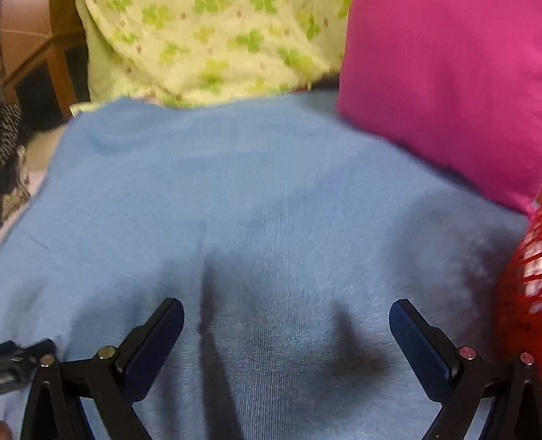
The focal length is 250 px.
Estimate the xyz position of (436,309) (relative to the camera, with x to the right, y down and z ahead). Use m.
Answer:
(0.123, 0.067, 0.146)

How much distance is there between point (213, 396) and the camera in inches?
4.81

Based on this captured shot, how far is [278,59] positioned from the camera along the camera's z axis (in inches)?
25.53

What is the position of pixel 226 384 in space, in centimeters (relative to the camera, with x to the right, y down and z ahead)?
(-2.9, 10.2, 12.8)

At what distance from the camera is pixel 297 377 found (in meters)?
0.13

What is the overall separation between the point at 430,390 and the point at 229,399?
0.12 metres

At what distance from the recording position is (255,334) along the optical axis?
153 millimetres

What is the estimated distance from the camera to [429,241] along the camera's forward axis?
19.4cm

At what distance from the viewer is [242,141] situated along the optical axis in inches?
13.89

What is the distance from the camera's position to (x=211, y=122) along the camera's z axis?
1.426 ft

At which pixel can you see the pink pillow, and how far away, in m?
(461, 52), 0.152 m

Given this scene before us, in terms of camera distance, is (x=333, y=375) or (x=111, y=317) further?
(x=111, y=317)

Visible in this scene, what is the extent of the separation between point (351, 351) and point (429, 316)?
2.60 inches

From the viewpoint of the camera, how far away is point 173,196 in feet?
0.91

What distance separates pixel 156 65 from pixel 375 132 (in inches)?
26.80

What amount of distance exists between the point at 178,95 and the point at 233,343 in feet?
2.38

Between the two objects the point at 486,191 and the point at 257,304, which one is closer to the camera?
the point at 257,304
